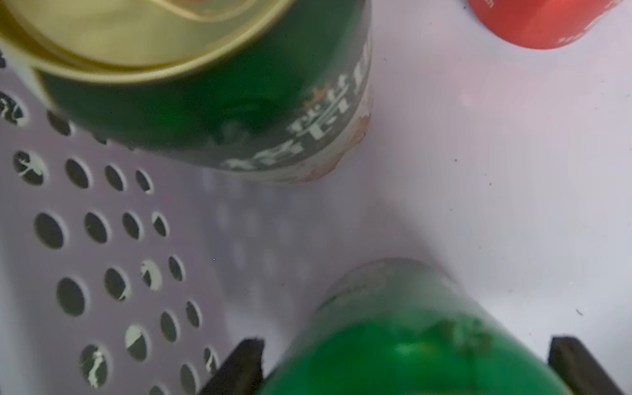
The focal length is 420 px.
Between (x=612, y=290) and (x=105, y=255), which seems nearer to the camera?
(x=105, y=255)

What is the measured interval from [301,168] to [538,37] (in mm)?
106

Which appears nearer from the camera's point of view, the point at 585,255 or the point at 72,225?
the point at 72,225

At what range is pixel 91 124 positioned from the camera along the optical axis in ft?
0.243

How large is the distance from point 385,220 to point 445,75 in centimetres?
6.1

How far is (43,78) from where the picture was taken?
0.069 metres

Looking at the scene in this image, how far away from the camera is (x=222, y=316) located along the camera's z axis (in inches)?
6.84

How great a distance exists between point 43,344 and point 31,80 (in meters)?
0.053

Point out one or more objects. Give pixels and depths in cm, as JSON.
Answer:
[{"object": "green can", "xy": [411, 375], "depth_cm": 6.1}]

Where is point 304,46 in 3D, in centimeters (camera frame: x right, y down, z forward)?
(-0.2, -2.3, 6.7)

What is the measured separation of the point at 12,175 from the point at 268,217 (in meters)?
0.080

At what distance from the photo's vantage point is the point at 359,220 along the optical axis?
0.554ft

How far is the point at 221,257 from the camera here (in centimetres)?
17.6

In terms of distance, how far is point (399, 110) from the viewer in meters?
0.168

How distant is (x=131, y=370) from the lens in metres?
0.122

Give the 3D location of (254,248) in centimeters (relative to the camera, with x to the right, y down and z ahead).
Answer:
(-2.1, 1.6, 17.5)

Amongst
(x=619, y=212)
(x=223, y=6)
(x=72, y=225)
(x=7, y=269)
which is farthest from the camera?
(x=619, y=212)

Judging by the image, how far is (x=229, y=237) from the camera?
0.176 metres
